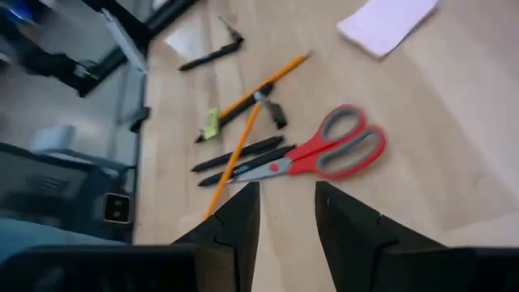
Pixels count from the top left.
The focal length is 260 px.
Fingertips: closer than 44 cm to the pen located at (276, 154)? (Y/N)
Answer: Y
Which way should I jog the tool to line it up with the pencil located at (228, 173), left or right?
Answer: Hmm, left.
Does the scissors lie left or right of the jaws?
Answer: Easy: right.
Would the pencil located at (228, 173) remain out ahead of the end effector after it moves 40 cm forward? (Y/N)
Answer: N
If I'm looking through this camera, how far away is the scissors?
Answer: The depth is 26.0 cm.
